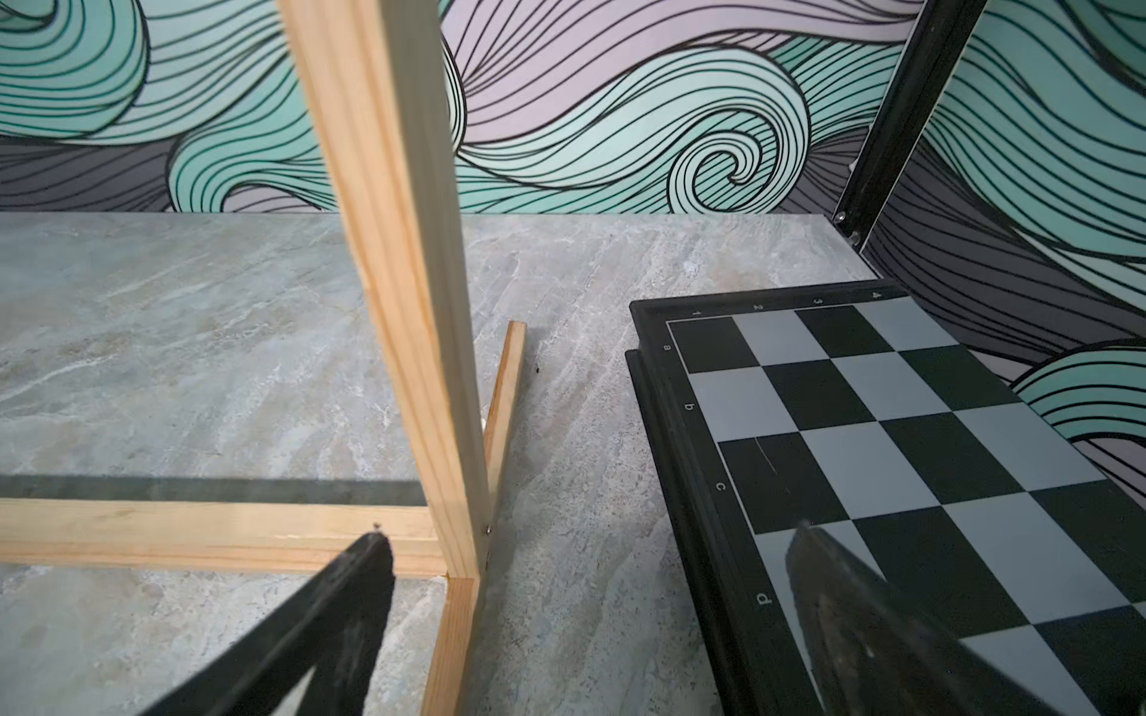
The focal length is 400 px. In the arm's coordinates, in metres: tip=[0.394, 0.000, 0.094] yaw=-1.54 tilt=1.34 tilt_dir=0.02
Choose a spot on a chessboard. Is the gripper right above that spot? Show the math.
Chessboard: at (868, 433)
Where the gripper would land: (581, 690)
Error right in the image ≈ 0.134 m
Error up in the image ≈ 0.082 m
Image right, in the arm's axes = (cos(yaw), sin(yaw)) = (cos(-1.54), sin(-1.54)) = (0.031, -1.000)
Image up, in the arm's axes = (-sin(yaw), cos(yaw)) = (1.000, 0.031)
Move = error right × image right + error up × image up = 0.134 × (0.031, -1.000) + 0.082 × (1.000, 0.031) = (0.086, -0.131) m
Target = tip + move = (0.394, 0.000) + (0.086, -0.131) = (0.480, -0.131) m
Length of the move = √(0.086² + (-0.131)²) = 0.157 m
Lined up (within 0.02 m)? 0.157 ≥ 0.02, so no
